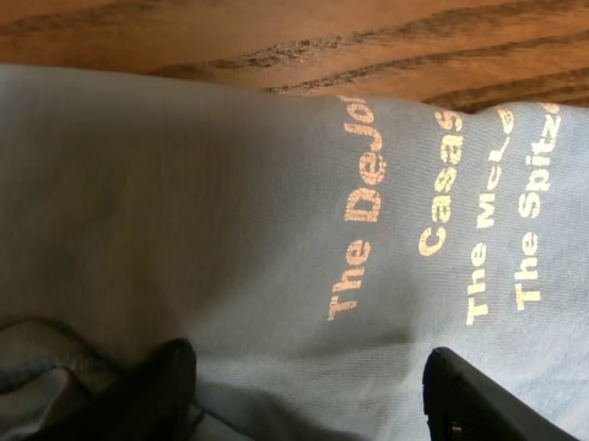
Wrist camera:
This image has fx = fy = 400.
- For this image, determine the depth of point x=427, y=327. Report lengths in millimetres.
= 103
- For this image, determine the depth of point x=550, y=115. Report lengths in millimetres.
= 100
- For this image, determine the depth of point x=59, y=343. Report lengths in millimetres.
= 86
